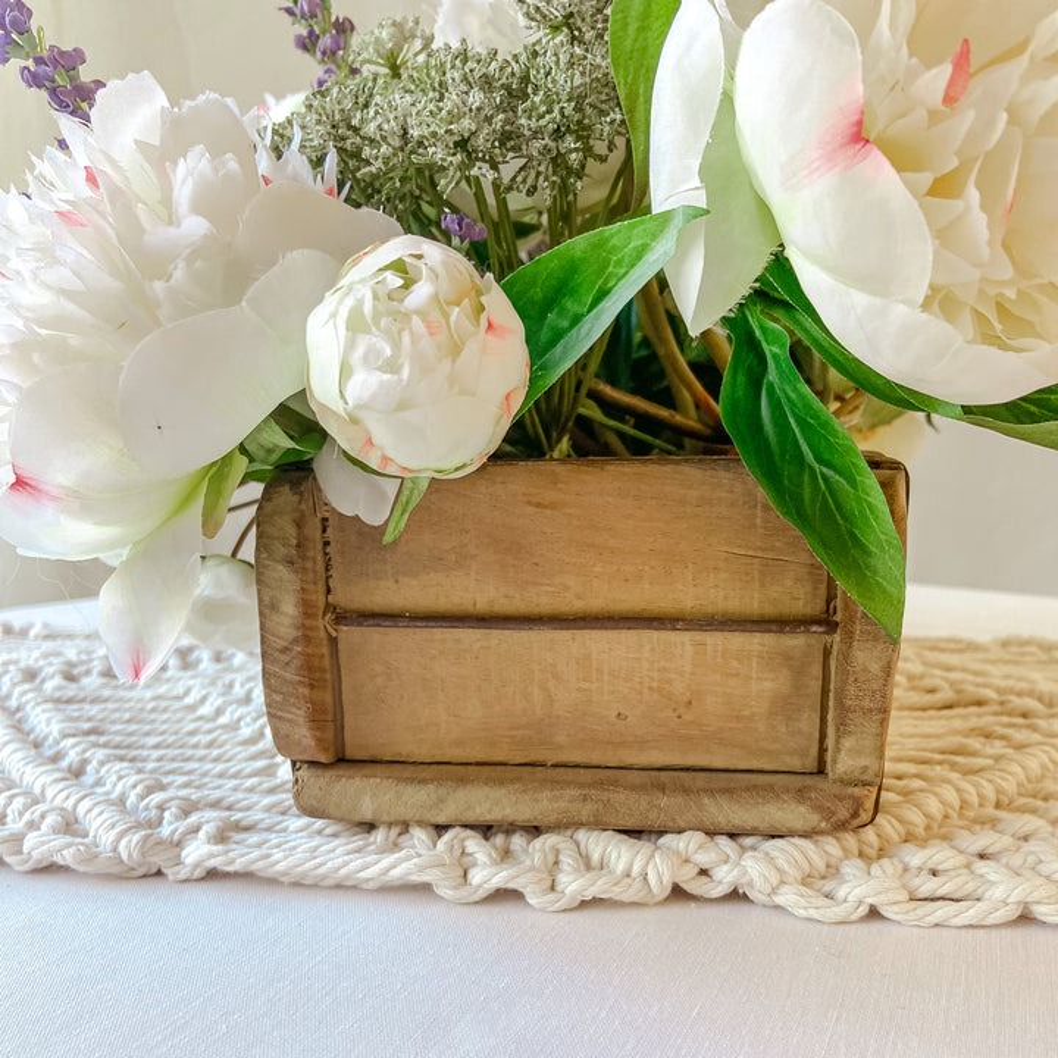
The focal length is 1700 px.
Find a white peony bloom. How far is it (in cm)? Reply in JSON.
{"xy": [415, 362], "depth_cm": 30.9}
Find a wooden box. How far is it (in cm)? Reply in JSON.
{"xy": [570, 654], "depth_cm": 38.4}
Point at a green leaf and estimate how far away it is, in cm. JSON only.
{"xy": [811, 468], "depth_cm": 34.4}
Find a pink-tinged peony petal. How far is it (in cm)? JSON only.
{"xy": [222, 368], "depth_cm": 32.5}
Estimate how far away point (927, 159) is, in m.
0.31
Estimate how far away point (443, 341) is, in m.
0.31
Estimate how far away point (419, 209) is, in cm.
39.7
